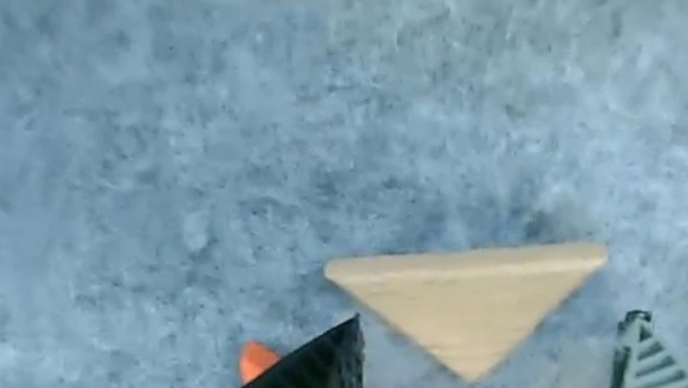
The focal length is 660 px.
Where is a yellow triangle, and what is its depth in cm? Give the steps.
Position in the image: (470, 306)
Edge pixels: (465, 253), (473, 380)
Size in pixels = √((473 − 465)² + (380 − 253)²) = 127 px
Real size ≈ 2.3 cm
Depth = focal length × real size / size in pixels = 660 × 2.3 / 127 = 12.0 cm
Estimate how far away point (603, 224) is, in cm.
11.8
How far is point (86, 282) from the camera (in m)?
0.128
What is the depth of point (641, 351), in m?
0.108
